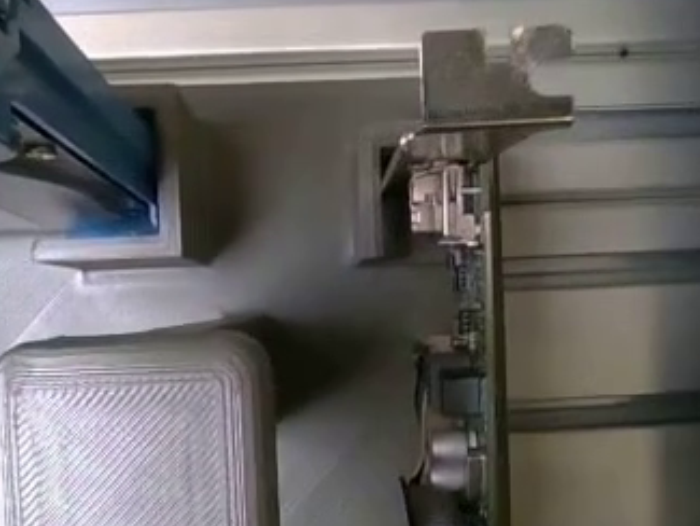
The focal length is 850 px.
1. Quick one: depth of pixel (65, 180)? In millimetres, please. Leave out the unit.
154
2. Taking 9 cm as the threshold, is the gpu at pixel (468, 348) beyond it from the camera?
Yes.
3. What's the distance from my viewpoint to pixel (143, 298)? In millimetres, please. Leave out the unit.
224
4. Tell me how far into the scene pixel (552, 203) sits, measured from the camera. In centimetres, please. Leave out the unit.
23.5
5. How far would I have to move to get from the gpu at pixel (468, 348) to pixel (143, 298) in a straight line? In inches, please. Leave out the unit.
3.9
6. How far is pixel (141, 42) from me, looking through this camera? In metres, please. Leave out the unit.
0.234
